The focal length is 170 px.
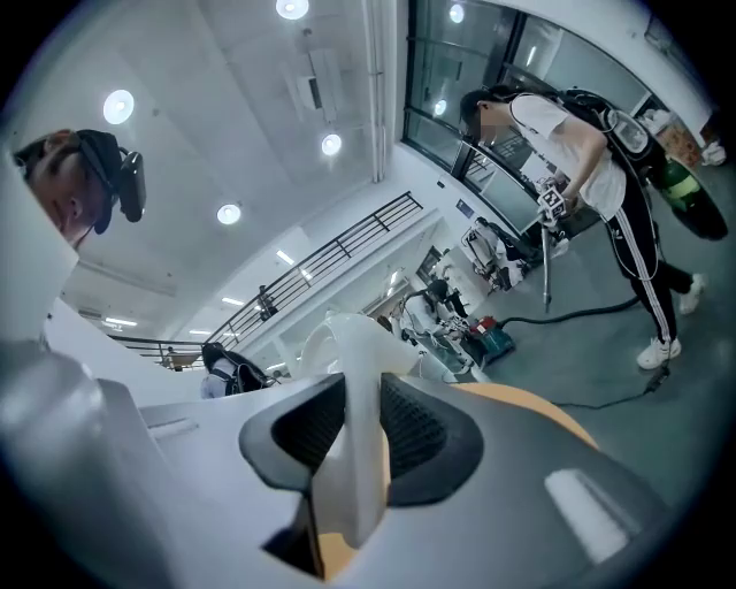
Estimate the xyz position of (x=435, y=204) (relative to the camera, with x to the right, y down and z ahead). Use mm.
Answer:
(1502, -1975, 3524)

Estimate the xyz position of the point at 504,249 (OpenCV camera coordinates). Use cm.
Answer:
(231.4, -73.6, 248.3)

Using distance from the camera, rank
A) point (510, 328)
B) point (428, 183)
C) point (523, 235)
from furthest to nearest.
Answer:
point (428, 183)
point (523, 235)
point (510, 328)

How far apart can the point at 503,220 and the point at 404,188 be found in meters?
2.482

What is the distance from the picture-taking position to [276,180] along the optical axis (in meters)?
2.995

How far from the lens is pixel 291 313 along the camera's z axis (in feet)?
10.978

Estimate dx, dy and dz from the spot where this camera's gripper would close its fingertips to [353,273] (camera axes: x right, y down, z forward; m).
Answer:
(-0.287, -0.438, 3.381)

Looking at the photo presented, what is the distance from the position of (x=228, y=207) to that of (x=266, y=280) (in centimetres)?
185.1

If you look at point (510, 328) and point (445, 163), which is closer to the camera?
point (510, 328)

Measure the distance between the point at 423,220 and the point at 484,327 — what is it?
9.612 feet

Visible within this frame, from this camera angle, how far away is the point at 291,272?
370.7 centimetres

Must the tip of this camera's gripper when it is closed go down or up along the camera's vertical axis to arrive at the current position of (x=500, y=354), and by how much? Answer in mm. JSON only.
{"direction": "down", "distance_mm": 541}

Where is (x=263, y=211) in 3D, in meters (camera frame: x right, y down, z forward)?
(-2.296, -1.790, 3.306)

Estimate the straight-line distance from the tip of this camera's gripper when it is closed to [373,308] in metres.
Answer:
5.065

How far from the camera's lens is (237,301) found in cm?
421.4

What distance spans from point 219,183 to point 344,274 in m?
3.068

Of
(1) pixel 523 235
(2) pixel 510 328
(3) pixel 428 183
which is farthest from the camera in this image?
(3) pixel 428 183

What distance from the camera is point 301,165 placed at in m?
3.059

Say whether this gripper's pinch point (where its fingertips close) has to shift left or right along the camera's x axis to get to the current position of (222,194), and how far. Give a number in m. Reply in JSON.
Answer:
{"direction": "left", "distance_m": 2.819}

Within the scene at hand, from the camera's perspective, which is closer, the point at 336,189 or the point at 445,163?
the point at 445,163

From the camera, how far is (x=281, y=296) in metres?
3.645

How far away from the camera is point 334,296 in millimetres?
3502

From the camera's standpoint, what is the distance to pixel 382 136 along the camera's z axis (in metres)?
3.034

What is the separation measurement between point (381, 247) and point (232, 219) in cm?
305.7

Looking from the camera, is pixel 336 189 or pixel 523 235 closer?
pixel 523 235

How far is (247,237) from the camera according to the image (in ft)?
11.445

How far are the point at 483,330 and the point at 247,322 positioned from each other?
4.363 meters
